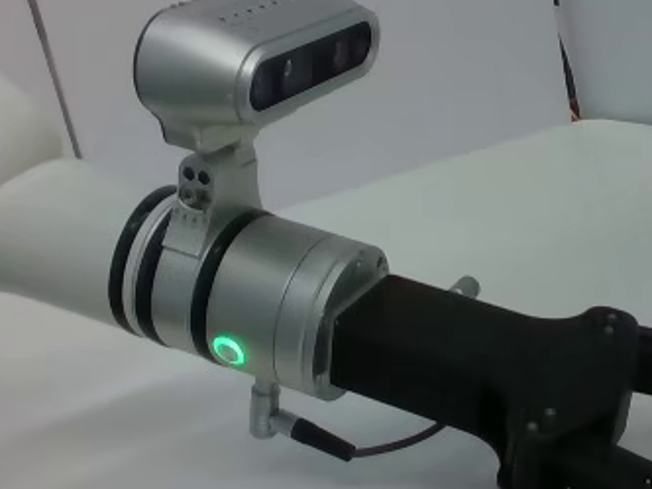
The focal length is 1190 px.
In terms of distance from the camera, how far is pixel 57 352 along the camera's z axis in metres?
0.69

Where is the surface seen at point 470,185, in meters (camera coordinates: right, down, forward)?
(0.105, -0.043, 0.857)

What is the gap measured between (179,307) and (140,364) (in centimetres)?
22.1

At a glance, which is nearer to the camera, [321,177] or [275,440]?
[275,440]

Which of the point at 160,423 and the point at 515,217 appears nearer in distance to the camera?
the point at 160,423

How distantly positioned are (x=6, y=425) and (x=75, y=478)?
93 millimetres

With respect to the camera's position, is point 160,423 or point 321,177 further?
point 321,177

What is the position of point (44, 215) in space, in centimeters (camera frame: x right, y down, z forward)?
(-10.3, -1.1, 45.0)

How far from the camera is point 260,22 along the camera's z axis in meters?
0.39

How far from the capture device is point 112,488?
495mm

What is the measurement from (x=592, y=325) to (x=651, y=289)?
207 millimetres

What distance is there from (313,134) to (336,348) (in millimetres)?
516

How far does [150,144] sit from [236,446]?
40.0cm

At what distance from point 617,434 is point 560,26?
0.65 m

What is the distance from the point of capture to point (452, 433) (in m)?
0.47

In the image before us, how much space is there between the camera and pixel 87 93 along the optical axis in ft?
2.75

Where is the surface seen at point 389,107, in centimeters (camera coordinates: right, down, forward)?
(5.0, -10.7, 92.5)

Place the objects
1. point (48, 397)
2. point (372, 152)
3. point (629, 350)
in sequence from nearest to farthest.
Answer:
point (629, 350), point (48, 397), point (372, 152)

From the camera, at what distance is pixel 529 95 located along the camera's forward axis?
97.3 centimetres

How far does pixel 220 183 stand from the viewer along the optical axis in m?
0.41

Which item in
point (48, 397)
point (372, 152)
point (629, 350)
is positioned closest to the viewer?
point (629, 350)

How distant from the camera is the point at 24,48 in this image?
0.82 meters

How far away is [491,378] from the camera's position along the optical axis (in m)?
0.37
